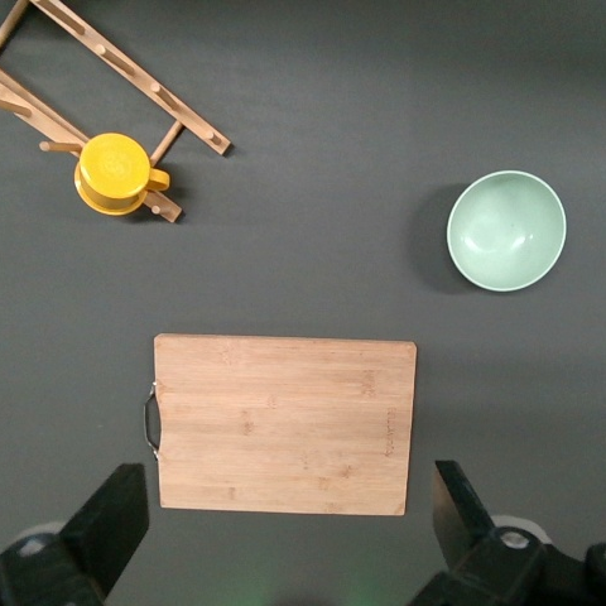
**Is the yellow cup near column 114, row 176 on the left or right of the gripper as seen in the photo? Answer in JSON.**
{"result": "left"}

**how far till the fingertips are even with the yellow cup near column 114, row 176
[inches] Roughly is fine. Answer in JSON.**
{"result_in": 13}

